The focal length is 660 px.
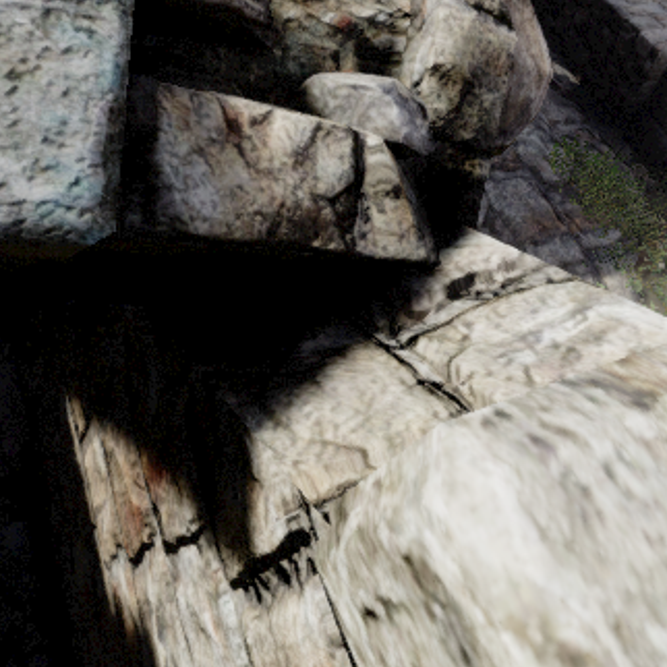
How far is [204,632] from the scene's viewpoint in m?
1.74

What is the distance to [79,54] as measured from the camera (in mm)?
930

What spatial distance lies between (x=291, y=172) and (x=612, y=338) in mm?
684

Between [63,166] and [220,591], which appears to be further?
[220,591]

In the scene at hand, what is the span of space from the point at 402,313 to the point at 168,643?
1246 millimetres

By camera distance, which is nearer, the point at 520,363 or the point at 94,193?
the point at 94,193

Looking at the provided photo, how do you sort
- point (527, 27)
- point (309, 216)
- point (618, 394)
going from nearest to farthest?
point (618, 394) → point (309, 216) → point (527, 27)

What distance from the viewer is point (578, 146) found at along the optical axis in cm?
849

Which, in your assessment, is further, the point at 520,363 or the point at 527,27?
the point at 527,27

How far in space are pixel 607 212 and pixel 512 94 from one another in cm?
726

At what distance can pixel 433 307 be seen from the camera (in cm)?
147

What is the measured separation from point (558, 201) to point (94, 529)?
681cm

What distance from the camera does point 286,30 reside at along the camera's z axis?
136 centimetres

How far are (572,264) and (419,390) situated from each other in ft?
22.5

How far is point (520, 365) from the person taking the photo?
1.28 meters

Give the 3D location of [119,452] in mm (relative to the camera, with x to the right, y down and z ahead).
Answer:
(-700, 368, 2235)

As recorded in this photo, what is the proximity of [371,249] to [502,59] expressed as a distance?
660 mm

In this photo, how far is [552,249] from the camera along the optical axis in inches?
297

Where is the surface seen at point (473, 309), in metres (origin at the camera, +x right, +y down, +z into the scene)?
(0.30, -0.06, 1.43)

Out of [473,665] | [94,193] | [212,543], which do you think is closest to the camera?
[473,665]

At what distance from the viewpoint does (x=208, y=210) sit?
1.14 meters

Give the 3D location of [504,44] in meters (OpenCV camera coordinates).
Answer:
(0.43, -0.73, 1.57)

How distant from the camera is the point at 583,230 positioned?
7.95m
